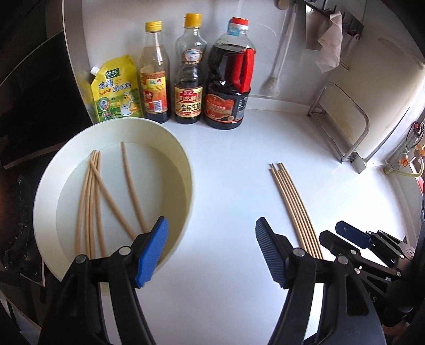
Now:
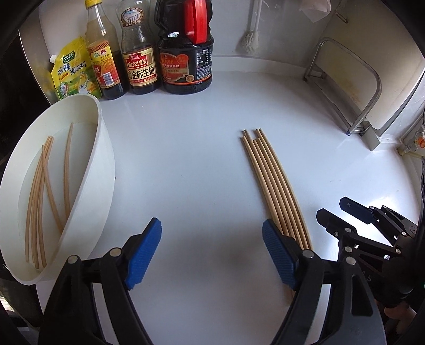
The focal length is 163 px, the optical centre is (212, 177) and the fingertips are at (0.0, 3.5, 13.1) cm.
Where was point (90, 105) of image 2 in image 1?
[147, 129]
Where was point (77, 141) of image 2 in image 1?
[137, 161]
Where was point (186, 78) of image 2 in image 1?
[228, 118]
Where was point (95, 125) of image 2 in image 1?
[153, 149]
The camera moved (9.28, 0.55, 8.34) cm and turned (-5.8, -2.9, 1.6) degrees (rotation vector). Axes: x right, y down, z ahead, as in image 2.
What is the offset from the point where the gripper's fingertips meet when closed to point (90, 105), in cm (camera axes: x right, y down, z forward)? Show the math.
Same point in image 1: (147, 129)
Lens distortion: too large to triangulate
Depth by eye ≈ 17.1 cm
Right of the camera ≈ -17.9 cm
Down from the camera ≈ -10.6 cm
From the fingertips = (right, down, depth) - fingertips = (-17.9, -10.6, 17.1) - (0.0, 3.5, 13.1) = (-17.9, -14.1, 4.0) cm
If I closed now, would that point be between the fingertips? no
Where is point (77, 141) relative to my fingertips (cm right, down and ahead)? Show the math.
Same point in image 1: (137, 161)
Lens distortion: too large to triangulate
Depth by eye ≈ 19.1 cm
Right of the camera ≈ -21.6 cm
Down from the camera ≈ -5.8 cm
From the fingertips = (right, down, depth) - fingertips = (-21.6, -5.8, 19.1) - (0.0, 3.5, 13.1) = (-21.6, -9.3, 6.0) cm
If I closed now, would that point be between the fingertips? no
